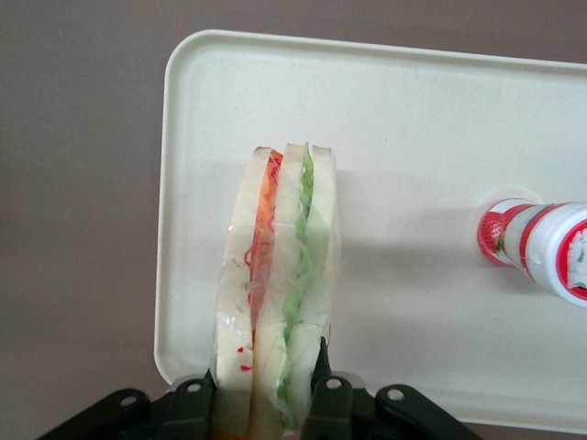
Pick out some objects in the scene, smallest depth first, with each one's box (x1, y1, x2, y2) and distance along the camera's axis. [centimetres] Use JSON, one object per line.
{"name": "white and red bottle", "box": [477, 199, 587, 307], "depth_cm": 17.8}
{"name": "white tray", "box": [155, 31, 587, 433], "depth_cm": 25.0}

